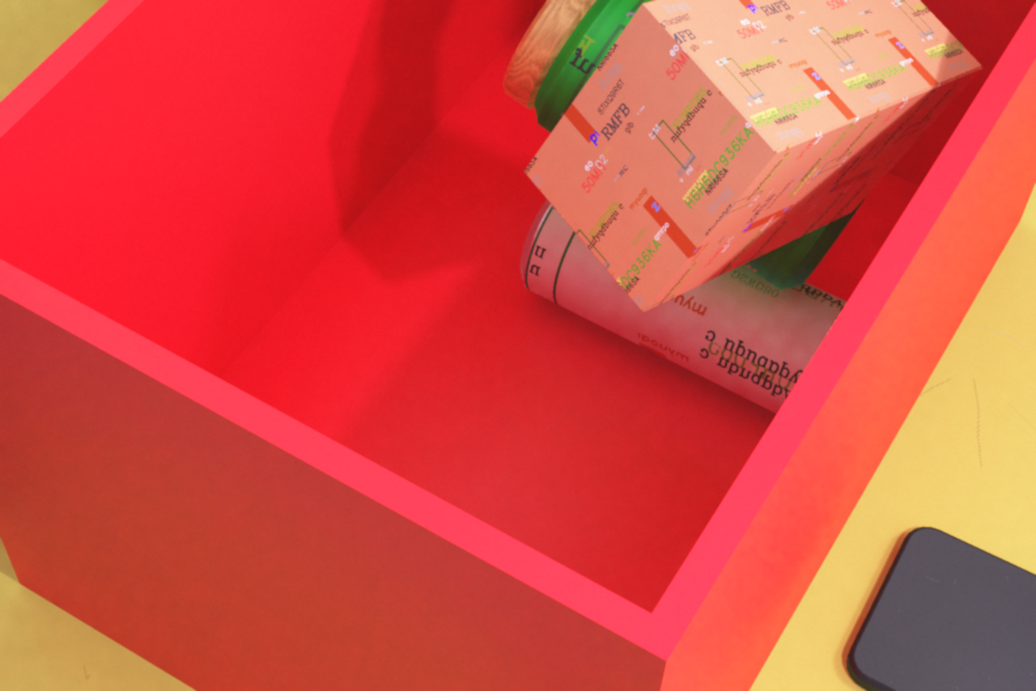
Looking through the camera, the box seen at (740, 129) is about 537 mm away.
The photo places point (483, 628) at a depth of 500 mm.
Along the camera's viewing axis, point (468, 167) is 830 mm out.
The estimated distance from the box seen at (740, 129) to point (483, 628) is 163 mm.
